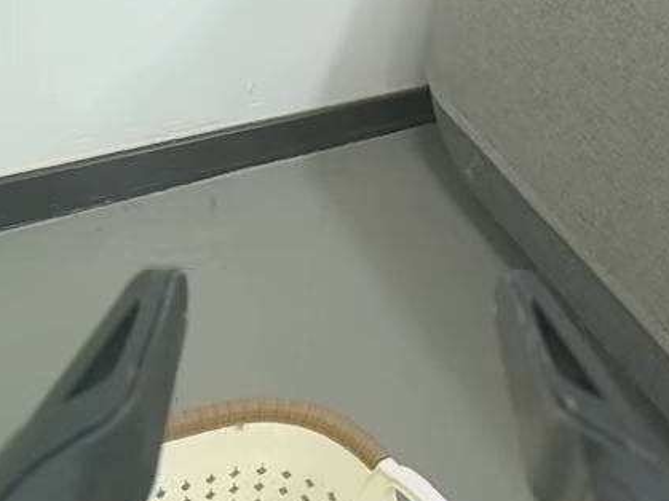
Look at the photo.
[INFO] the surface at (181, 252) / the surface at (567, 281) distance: 290 millimetres
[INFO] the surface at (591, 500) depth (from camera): 86 millimetres
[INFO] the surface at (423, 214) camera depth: 676 millimetres
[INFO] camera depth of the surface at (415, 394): 557 millimetres
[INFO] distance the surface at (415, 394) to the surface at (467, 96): 221 millimetres
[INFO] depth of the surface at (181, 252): 598 millimetres
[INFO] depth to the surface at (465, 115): 574 millimetres
